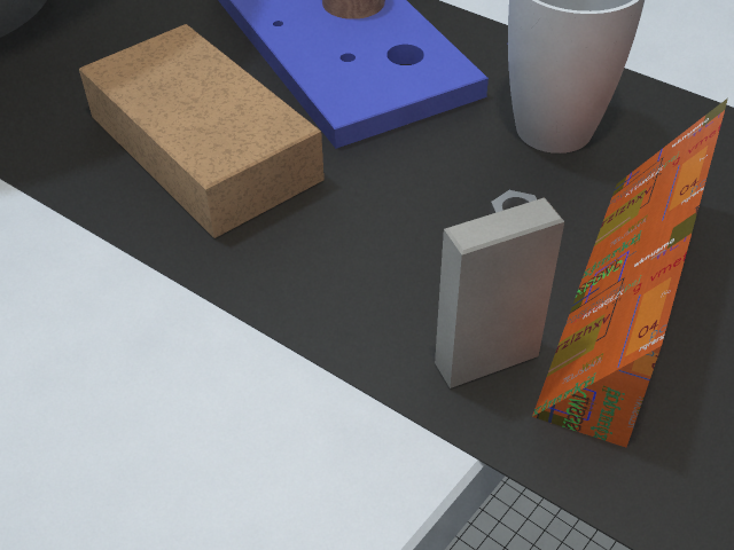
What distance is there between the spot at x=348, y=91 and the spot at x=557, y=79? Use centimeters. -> 8.7
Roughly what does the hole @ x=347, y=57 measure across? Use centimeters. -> 0.6
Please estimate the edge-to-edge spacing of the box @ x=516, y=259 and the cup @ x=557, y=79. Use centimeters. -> 8.4
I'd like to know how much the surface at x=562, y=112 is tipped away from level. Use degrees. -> 81
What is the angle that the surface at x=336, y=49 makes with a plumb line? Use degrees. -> 89
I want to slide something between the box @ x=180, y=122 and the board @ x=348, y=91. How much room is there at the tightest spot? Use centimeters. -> 1.5
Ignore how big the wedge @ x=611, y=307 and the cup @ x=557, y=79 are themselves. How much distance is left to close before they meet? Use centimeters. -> 2.2
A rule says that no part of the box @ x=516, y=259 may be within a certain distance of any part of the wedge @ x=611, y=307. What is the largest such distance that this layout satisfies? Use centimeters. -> 0.5
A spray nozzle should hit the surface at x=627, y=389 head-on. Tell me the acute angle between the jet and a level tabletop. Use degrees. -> 0
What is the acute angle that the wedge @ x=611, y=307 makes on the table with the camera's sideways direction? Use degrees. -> 67
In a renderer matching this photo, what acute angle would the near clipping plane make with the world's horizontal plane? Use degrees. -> 43
